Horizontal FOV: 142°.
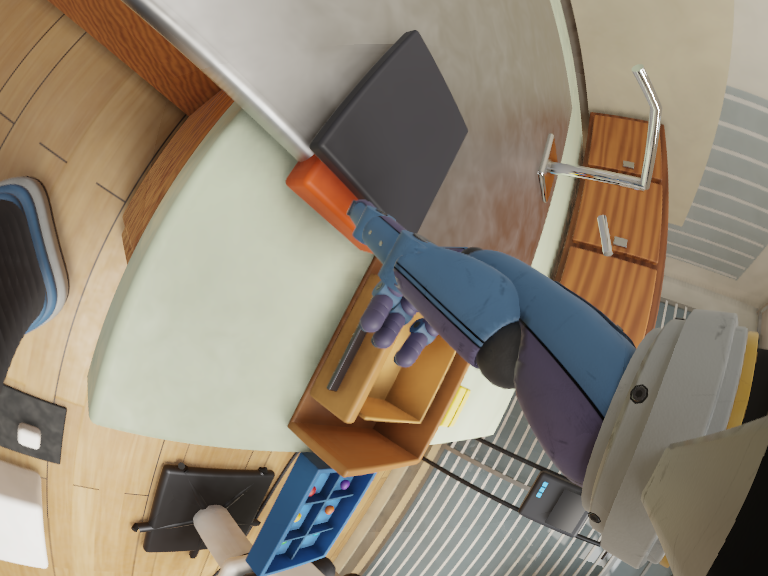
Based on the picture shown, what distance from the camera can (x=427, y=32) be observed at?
253 millimetres

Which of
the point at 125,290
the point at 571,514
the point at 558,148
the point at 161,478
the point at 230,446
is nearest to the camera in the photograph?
the point at 125,290

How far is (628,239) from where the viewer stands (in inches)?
38.42

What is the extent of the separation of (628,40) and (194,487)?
9.675 ft

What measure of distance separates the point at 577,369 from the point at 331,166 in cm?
19.3

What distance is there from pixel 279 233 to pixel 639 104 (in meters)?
1.912

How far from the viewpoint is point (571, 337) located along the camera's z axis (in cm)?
6.6

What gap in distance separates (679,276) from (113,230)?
13.112 feet

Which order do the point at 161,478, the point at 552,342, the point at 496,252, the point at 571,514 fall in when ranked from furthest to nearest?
the point at 571,514, the point at 161,478, the point at 496,252, the point at 552,342

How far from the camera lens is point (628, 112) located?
3.760 ft

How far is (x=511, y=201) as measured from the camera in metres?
0.540

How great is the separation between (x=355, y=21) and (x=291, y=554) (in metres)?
0.631

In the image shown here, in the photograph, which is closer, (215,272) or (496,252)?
(496,252)

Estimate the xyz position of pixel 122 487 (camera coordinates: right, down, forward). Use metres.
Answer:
(-1.170, 0.892, 0.828)

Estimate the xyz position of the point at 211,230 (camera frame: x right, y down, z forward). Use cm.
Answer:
(-11.7, -3.9, 18.7)

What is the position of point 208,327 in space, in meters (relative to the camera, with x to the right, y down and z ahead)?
(-0.129, 0.029, 0.202)

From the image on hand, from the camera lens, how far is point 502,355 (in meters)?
0.080

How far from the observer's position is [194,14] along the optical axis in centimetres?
10.7

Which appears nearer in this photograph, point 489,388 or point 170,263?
point 170,263

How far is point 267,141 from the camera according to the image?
198 mm

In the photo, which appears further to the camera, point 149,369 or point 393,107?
point 393,107

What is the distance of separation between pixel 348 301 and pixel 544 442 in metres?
0.259

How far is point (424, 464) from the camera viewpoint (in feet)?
8.591
